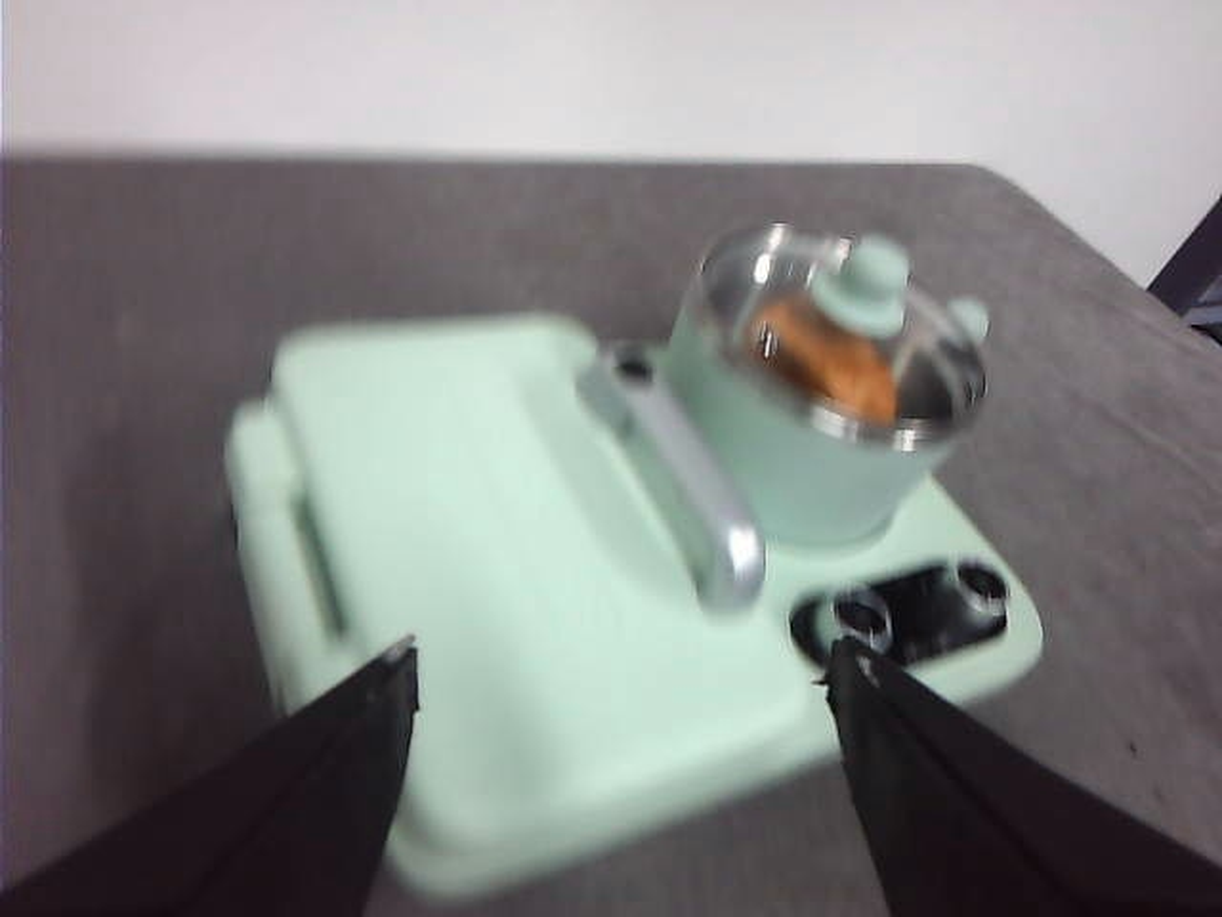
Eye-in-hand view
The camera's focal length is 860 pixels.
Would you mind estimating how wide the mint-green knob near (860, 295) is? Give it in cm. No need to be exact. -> Approximately 4 cm.
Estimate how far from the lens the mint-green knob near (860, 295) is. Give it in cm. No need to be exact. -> Approximately 41 cm.
